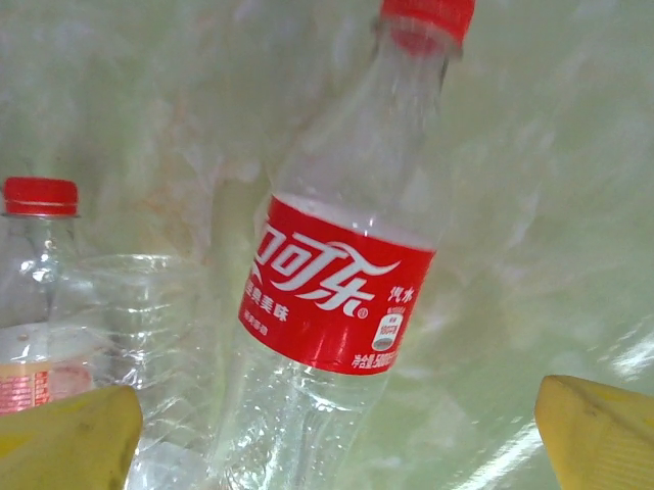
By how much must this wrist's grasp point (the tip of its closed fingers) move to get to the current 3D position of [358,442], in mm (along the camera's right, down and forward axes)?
(11, 56, 93)

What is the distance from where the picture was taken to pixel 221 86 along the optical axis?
0.637 feet

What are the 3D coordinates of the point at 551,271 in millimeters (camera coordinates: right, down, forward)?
(87, 10, 155)

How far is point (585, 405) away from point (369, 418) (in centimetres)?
12.2

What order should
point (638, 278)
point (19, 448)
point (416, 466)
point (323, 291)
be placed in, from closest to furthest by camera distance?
point (19, 448) < point (323, 291) < point (638, 278) < point (416, 466)

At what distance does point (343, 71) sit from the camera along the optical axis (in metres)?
0.174

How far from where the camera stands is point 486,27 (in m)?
0.155

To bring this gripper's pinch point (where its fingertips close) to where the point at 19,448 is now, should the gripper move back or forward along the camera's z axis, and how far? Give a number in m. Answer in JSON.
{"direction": "back", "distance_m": 0.027}

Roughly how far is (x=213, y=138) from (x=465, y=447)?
0.185 metres

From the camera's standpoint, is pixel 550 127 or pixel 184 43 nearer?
pixel 550 127

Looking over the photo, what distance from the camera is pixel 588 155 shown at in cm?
14.7

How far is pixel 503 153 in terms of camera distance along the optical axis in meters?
0.157

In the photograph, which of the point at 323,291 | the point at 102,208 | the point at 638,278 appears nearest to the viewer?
the point at 323,291

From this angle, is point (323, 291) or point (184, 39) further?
point (184, 39)

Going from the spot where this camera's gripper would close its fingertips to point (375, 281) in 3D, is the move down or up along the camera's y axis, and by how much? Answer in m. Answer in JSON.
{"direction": "up", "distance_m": 0.026}

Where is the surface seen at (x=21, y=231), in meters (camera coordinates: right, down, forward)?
(-0.172, -0.008, 0.220)

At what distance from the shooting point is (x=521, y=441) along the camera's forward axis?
0.163m

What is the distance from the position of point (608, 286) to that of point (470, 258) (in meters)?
0.051

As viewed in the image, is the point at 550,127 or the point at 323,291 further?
the point at 550,127

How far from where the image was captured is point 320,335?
122mm

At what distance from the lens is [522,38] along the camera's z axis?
0.497 feet

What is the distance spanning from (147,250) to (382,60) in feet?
0.507

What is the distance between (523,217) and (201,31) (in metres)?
0.174

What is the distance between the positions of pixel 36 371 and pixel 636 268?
0.845 ft

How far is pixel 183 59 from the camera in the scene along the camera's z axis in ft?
0.656

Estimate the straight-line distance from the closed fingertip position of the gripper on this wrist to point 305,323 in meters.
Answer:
0.033

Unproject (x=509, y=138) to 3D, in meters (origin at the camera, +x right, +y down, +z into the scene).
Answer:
(0.071, -0.042, 0.156)
